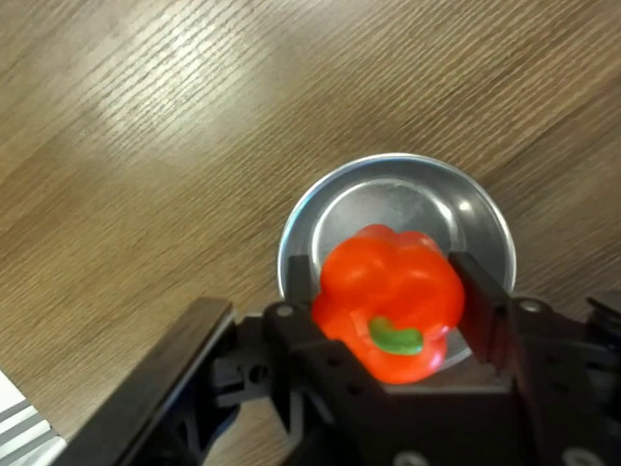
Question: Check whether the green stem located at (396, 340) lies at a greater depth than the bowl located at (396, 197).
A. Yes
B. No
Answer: B

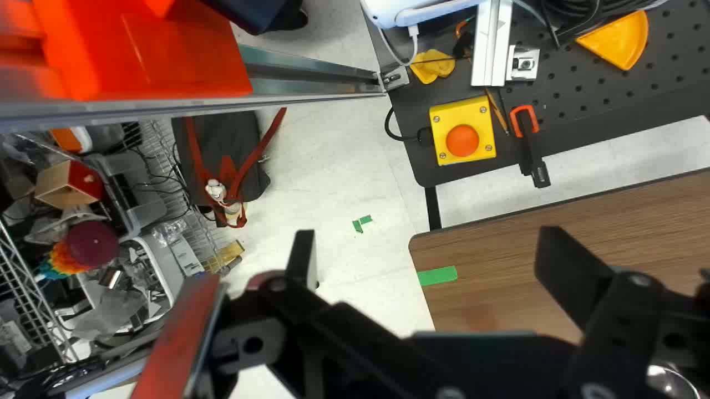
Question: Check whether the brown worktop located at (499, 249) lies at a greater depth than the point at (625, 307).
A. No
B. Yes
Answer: B

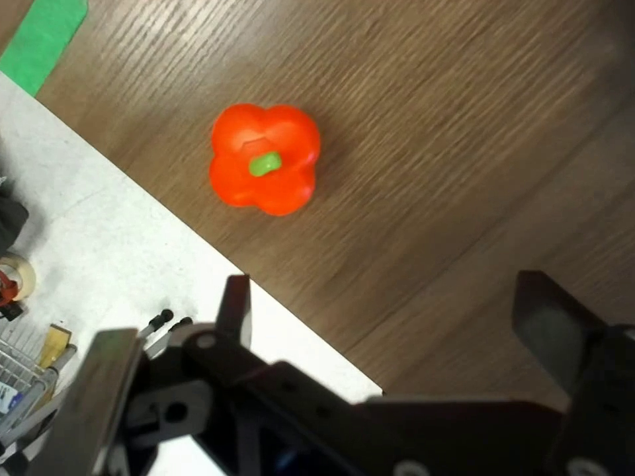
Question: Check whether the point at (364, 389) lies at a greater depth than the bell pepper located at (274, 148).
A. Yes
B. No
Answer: A

